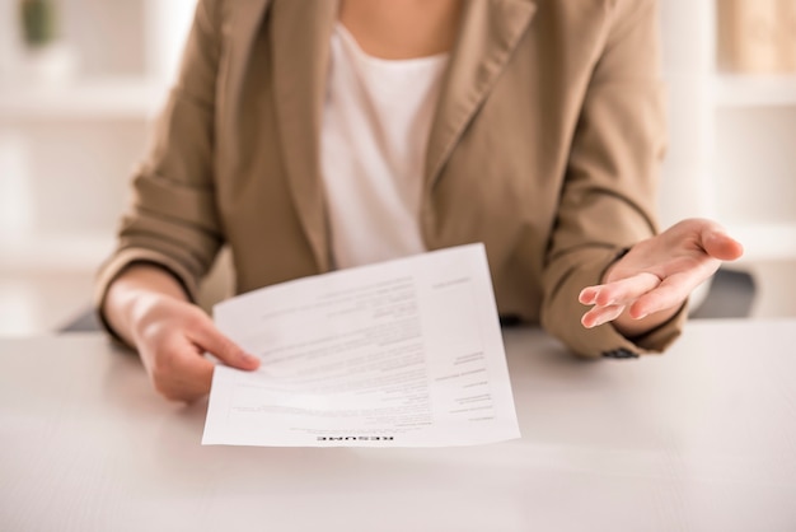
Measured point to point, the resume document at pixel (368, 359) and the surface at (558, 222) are 0.29 meters apart.
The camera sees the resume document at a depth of 1.07 meters.
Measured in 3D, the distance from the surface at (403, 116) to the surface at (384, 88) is 0.03 meters.
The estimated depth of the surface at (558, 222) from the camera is 1.28 meters.
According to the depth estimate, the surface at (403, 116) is 1.33 meters from the camera.
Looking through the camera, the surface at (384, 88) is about 1.33 meters away.
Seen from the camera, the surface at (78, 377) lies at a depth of 1.17 meters.
